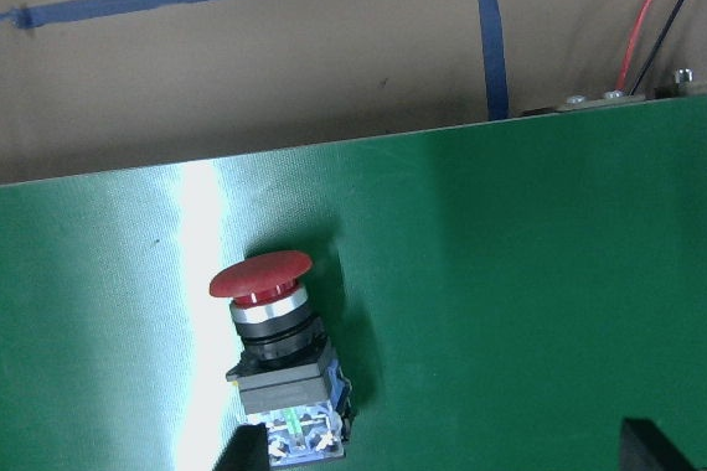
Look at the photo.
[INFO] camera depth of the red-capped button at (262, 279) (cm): 21.3
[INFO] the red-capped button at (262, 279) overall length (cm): 3.9
